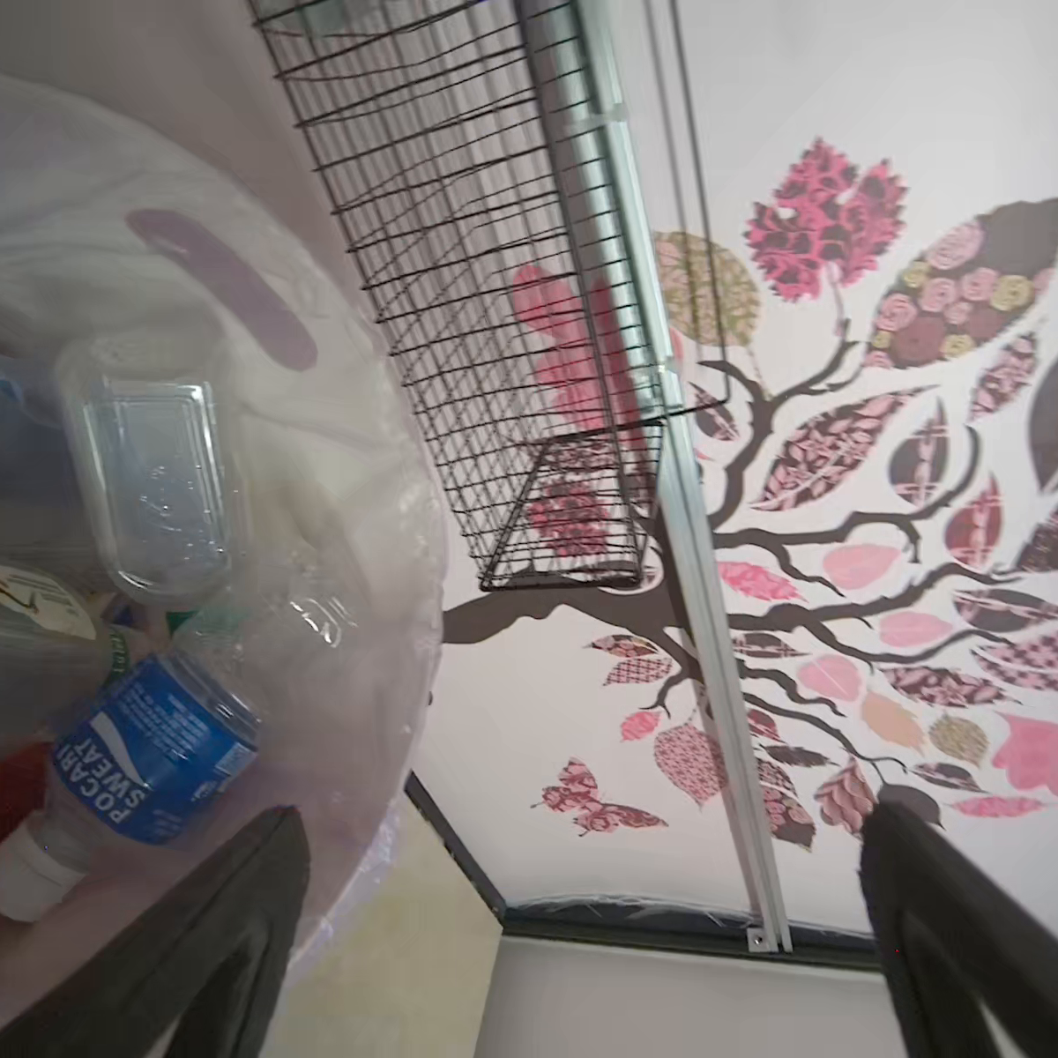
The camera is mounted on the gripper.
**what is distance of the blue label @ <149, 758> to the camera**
22.8 cm

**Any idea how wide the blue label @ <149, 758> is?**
5.6 cm

